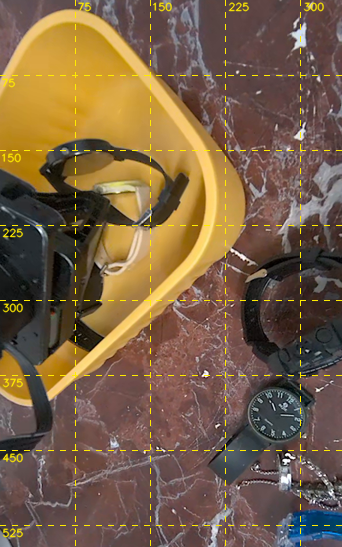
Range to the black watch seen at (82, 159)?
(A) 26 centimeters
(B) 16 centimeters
A
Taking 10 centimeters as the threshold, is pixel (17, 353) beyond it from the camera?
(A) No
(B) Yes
B
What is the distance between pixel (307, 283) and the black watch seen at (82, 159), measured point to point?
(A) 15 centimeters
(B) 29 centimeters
A
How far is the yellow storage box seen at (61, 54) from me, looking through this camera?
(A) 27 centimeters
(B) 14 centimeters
A
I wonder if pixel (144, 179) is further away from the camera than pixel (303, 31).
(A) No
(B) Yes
B
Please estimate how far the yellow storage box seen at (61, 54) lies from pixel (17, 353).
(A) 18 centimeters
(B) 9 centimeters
A
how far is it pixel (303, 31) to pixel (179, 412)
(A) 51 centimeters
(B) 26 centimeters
B
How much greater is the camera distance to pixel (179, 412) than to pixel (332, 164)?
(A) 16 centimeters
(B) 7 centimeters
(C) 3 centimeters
B
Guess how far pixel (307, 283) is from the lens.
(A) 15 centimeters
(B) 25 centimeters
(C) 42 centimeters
B
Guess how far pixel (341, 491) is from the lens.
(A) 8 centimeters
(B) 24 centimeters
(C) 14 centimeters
B
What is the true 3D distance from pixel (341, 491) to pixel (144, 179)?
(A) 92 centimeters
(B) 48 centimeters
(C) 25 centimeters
C
